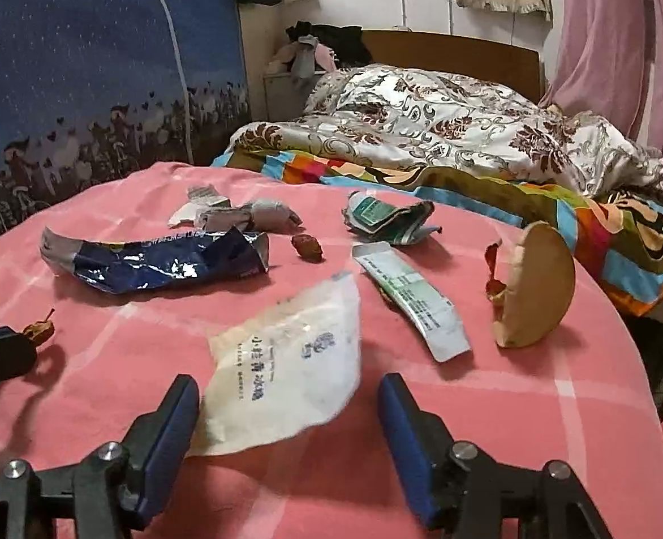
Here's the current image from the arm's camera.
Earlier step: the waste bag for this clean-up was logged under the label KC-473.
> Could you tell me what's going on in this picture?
A gripper reaches over a pink checked cloth scattered with wrappers and bits of rubbish, with a bed behind it.
> What depth would a depth sensor at the camera report for the green packet seen at (384, 215)? A rough figure will do.
About 22 centimetres.
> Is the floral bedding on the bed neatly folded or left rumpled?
Left rumpled
> Camera-to-white plastic pouch seen at (291, 366) range? A rough figure will do.
About 11 centimetres.
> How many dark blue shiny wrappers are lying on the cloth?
There is one dark blue shiny wrapper.
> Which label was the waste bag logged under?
KC-473
